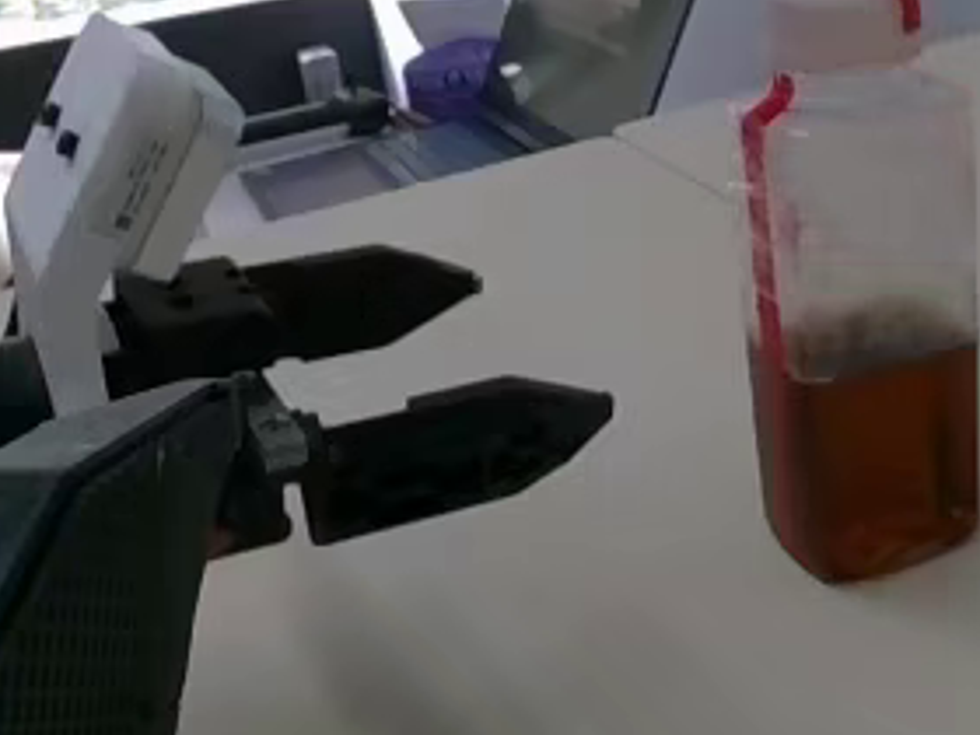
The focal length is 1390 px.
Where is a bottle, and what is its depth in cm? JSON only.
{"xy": [859, 138], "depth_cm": 32.4}
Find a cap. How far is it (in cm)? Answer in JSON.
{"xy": [831, 15], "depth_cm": 33.1}
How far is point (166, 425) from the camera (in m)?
0.09
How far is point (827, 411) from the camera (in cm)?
34.9
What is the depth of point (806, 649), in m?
0.35
